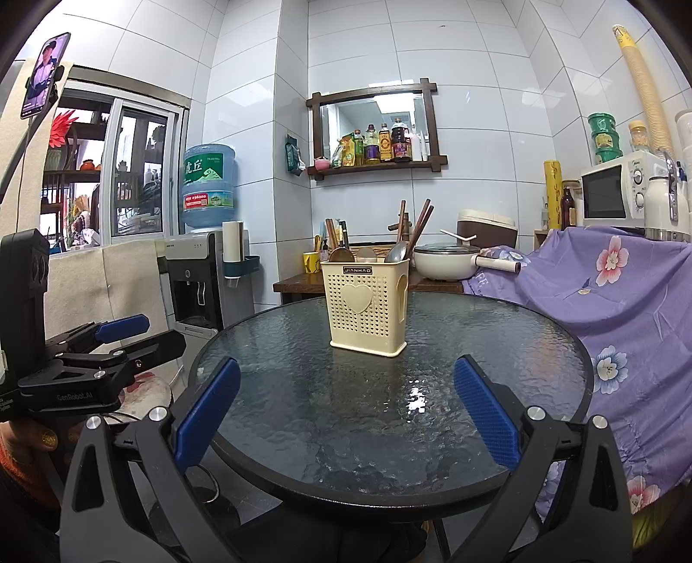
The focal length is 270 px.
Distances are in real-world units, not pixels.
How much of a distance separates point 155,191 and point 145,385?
104.1 centimetres

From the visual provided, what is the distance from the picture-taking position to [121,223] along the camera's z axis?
0.894 meters

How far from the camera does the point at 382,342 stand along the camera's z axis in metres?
0.434

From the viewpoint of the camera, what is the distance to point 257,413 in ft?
0.950

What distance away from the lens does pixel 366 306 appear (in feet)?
1.425

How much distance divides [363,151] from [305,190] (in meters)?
0.396

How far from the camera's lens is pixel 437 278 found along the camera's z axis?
3.291 ft

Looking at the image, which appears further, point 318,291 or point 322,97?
point 322,97

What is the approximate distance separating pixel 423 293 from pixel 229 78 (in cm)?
156.5

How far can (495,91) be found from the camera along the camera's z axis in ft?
3.540

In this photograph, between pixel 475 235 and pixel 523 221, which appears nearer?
pixel 475 235

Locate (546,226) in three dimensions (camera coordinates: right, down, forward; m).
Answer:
(1.079, -0.285, 1.109)

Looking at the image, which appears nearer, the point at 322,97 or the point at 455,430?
the point at 455,430

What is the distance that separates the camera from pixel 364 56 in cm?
125.3

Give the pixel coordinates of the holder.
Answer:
(366, 305)

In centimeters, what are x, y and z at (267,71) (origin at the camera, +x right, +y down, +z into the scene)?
(-41.4, -110.6, 104.8)

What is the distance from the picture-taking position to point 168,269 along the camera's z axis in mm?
1077

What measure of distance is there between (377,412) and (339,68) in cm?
183.3
